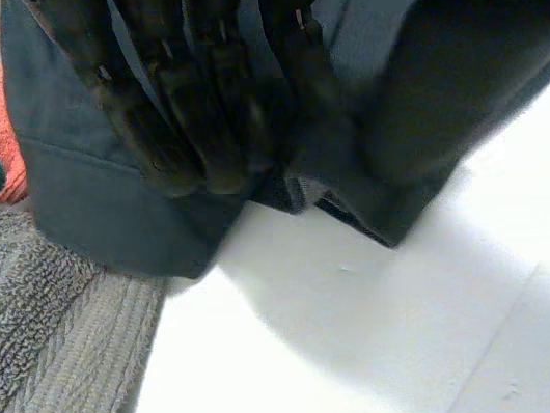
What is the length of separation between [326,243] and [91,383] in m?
0.09

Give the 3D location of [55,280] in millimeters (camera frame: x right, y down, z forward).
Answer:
(-86, 29, 159)

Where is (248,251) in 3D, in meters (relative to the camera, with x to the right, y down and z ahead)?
(-0.010, 0.016, 0.149)

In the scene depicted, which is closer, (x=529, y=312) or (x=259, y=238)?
(x=529, y=312)

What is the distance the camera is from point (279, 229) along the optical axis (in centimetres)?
14.8

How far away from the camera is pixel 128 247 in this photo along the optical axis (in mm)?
159

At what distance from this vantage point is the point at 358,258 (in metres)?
0.13

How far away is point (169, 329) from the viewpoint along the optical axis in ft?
0.48

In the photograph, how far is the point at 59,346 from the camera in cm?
14.9

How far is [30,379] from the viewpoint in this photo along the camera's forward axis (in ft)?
0.46

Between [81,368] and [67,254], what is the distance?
0.156ft

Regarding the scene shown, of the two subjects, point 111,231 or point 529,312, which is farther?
point 111,231

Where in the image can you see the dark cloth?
(108, 215)

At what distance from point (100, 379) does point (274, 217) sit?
0.08 meters

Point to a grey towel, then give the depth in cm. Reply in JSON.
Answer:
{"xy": [35, 330], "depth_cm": 14.8}

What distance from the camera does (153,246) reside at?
6.15 inches

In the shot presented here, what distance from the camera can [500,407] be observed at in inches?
3.74

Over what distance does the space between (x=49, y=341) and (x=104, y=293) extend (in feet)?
0.08
